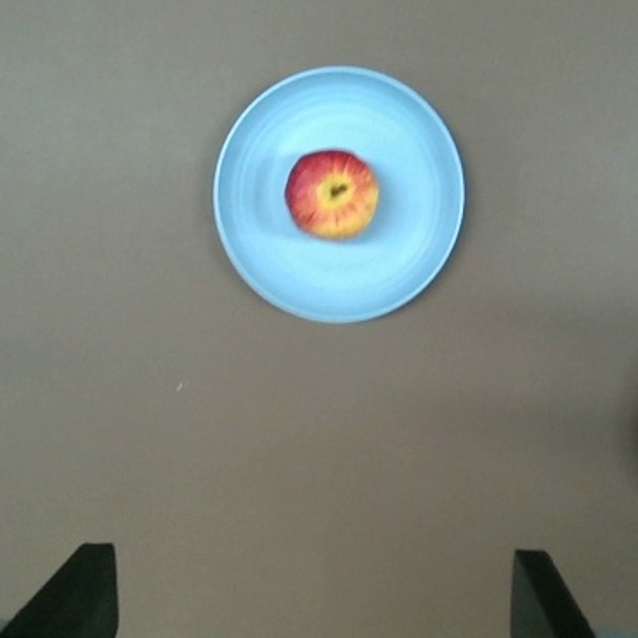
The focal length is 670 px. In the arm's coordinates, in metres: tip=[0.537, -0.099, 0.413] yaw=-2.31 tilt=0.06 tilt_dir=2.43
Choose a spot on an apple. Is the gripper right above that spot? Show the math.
Apple: at (330, 184)
Going straight down, the gripper lands at: (345, 338)
Gap right in the image ~ -0.006 m
Gap up in the image ~ 0.124 m
Image right, in the arm's axes = (cos(yaw), sin(yaw)) = (cos(-2.31), sin(-2.31)) = (-0.674, -0.739)
Image up, in the arm's axes = (-sin(yaw), cos(yaw)) = (0.739, -0.674)
Move = gap right * image right + gap up * image up = -0.006 * (-0.674, -0.739) + 0.124 * (0.739, -0.674) = (0.096, -0.079) m
New position = tip + move = (0.537, -0.099) + (0.096, -0.079) = (0.633, -0.178) m
Length of the move = sqrt(0.096**2 + (-0.079)**2) = 0.124 m
Lined up (within 0.02 m)? 0.124 >= 0.02, so no
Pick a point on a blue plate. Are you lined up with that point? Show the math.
Blue plate: at (361, 111)
Going straight down, the gripper lands at: (345, 338)
Gap right in the image ~ 0.018 m
Gap up in the image ~ 0.185 m
Image right, in the arm's axes = (cos(yaw), sin(yaw)) = (cos(-2.31), sin(-2.31)) = (-0.674, -0.739)
Image up, in the arm's axes = (-sin(yaw), cos(yaw)) = (0.739, -0.674)
Move = gap right * image right + gap up * image up = 0.018 * (-0.674, -0.739) + 0.185 * (0.739, -0.674) = (0.125, -0.138) m
New position = tip + move = (0.537, -0.099) + (0.125, -0.138) = (0.662, -0.237) m
Length of the move = sqrt(0.125**2 + (-0.138)**2) = 0.186 m
Lined up (within 0.02 m)? 0.186 >= 0.02, so no
